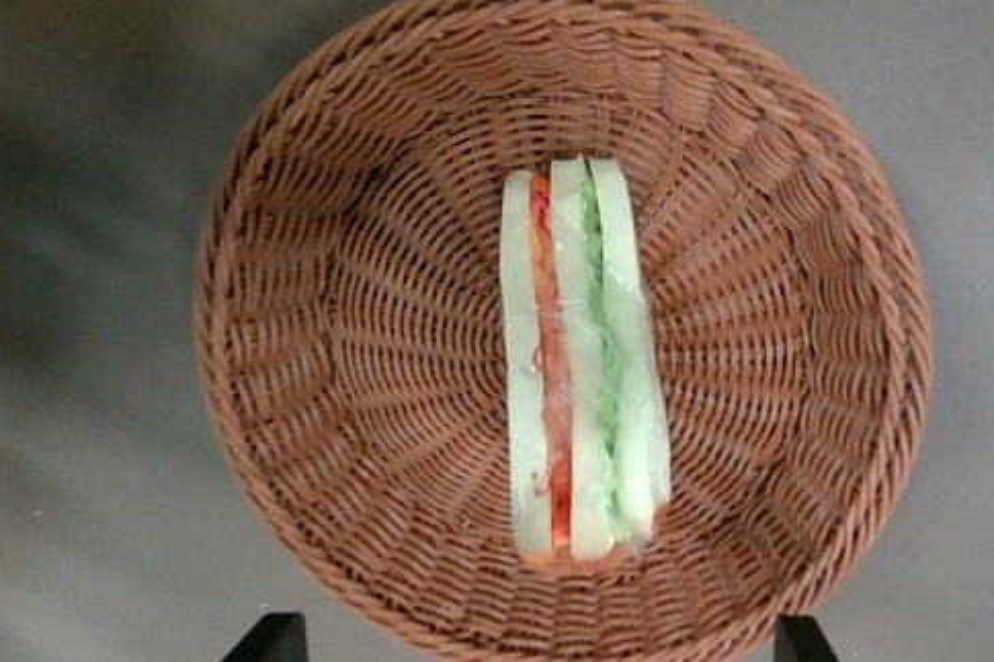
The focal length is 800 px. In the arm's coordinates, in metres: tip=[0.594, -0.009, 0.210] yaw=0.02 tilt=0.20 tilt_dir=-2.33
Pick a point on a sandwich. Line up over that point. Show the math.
Sandwich: at (583, 367)
Going straight down, the gripper lands at: (610, 439)
Error right in the picture ~ -0.012 m
Error up in the picture ~ 0.019 m
Picture right, in the arm's axes = (cos(yaw), sin(yaw)) = (cos(0.02), sin(0.02)) = (1.000, 0.020)
Picture up, in the arm's axes = (-sin(yaw), cos(yaw)) = (-0.020, 1.000)
Move = error right * picture right + error up * picture up = -0.012 * (1.000, 0.020) + 0.019 * (-0.020, 1.000) = (-0.012, 0.019) m
New position = tip + move = (0.594, -0.009) + (-0.012, 0.019) = (0.582, 0.010) m
Length of the move = sqrt((-0.012)**2 + 0.019**2) = 0.022 m
Lined up to begin with (within 0.02 m)? 0.022 >= 0.02, so no
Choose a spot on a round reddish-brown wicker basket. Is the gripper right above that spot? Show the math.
Round reddish-brown wicker basket: at (335, 236)
Going straight down, the gripper lands at: (610, 439)
Error right in the picture ~ -0.134 m
Error up in the picture ~ 0.051 m
Picture right, in the arm's axes = (cos(yaw), sin(yaw)) = (cos(0.02), sin(0.02)) = (1.000, 0.020)
Picture up, in the arm's axes = (-sin(yaw), cos(yaw)) = (-0.020, 1.000)
Move = error right * picture right + error up * picture up = -0.134 * (1.000, 0.020) + 0.051 * (-0.020, 1.000) = (-0.135, 0.048) m
New position = tip + move = (0.594, -0.009) + (-0.135, 0.048) = (0.459, 0.039) m
Length of the move = sqrt((-0.135)**2 + 0.048**2) = 0.143 m
Lined up (within 0.02 m)? 0.143 >= 0.02, so no
